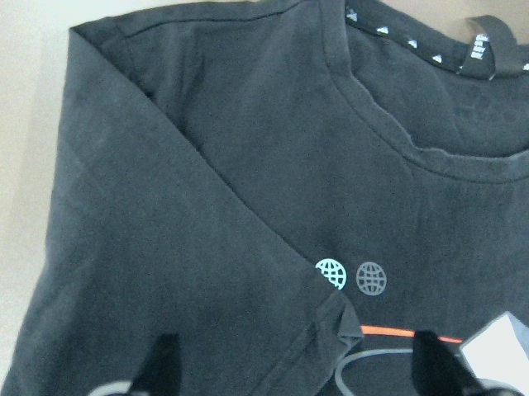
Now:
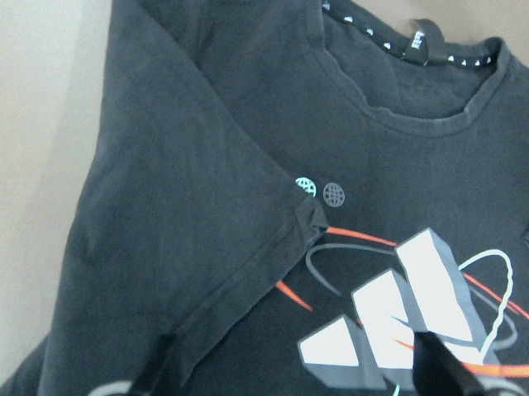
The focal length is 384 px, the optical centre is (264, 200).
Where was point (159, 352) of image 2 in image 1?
on the gripper
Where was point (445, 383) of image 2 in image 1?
on the gripper
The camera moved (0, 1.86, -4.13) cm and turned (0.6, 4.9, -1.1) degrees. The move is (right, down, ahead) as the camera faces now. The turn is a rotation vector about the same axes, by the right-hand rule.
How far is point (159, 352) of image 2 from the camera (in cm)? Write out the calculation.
Match in image 1: it moves with the camera, so can't triangulate
Depth ~ 12.1 cm
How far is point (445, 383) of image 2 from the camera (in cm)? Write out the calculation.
Match in image 1: it moves with the camera, so can't triangulate
Depth ~ 11.1 cm
